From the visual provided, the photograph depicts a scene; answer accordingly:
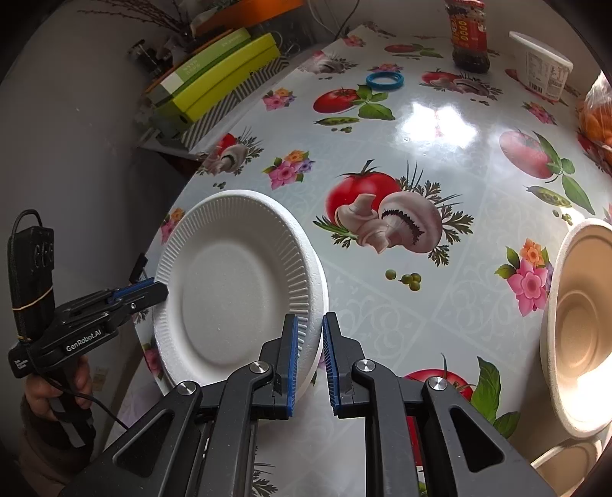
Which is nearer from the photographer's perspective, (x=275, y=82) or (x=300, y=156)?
(x=300, y=156)

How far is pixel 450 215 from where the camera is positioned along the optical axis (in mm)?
151

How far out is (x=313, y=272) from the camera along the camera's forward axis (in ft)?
0.429

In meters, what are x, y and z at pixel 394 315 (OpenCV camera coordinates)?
(0.058, 0.036, 0.142)

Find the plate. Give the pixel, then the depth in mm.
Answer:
(229, 290), 170 mm

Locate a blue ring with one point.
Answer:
[384,81]

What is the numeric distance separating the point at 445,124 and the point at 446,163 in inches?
2.47

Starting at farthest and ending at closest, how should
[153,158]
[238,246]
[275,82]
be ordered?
[153,158], [275,82], [238,246]

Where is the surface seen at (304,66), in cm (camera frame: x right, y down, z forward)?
(-0.2, -34.5, 31.5)

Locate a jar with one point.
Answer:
(468,34)

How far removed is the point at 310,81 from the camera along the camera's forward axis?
314mm

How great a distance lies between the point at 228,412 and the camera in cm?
5.6

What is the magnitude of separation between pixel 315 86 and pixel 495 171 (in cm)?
29.5

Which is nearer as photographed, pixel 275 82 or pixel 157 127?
pixel 275 82

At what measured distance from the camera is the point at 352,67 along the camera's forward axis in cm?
29.9

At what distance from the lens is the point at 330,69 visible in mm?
315

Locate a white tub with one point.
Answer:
[542, 64]

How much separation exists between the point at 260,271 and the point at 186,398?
4.23 inches

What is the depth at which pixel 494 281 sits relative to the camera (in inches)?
4.76

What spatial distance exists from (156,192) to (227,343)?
105.4 cm

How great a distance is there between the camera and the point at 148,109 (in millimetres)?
630
